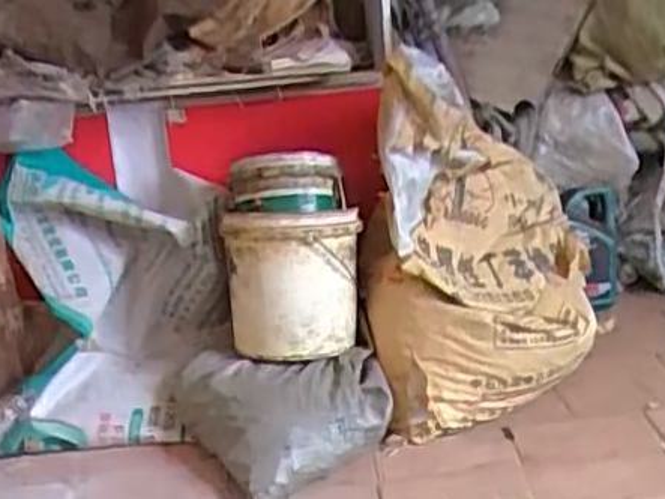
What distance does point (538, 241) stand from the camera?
6.239 feet

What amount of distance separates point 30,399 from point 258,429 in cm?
41.7

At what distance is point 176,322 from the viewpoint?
186.2cm

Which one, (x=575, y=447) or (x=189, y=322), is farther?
(x=189, y=322)

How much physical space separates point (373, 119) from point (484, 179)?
343mm

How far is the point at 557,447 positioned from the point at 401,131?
681 mm

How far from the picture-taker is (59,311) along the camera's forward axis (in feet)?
5.253

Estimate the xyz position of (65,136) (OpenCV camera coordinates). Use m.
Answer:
(-0.502, -0.213, 1.638)

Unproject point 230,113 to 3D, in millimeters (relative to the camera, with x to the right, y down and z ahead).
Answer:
(-227, -302, 1939)

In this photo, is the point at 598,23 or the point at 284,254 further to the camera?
the point at 598,23

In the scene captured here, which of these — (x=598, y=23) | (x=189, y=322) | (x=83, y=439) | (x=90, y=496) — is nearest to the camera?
(x=90, y=496)

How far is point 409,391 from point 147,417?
1.581ft

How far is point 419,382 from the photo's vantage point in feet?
5.232

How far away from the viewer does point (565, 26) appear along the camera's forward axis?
2.496 metres

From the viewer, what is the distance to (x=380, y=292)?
167.1 cm

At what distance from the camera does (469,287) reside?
1.765 meters

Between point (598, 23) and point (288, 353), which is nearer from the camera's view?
point (288, 353)

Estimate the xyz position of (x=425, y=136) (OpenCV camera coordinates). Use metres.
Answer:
(0.190, -0.231, 1.777)

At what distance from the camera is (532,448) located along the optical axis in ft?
5.237

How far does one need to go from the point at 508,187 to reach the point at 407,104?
1.226ft

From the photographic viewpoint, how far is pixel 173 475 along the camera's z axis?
4.976 ft

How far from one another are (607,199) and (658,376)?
67.7 cm

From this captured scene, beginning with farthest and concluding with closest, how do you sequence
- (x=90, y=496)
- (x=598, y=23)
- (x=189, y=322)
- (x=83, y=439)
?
(x=598, y=23)
(x=189, y=322)
(x=83, y=439)
(x=90, y=496)
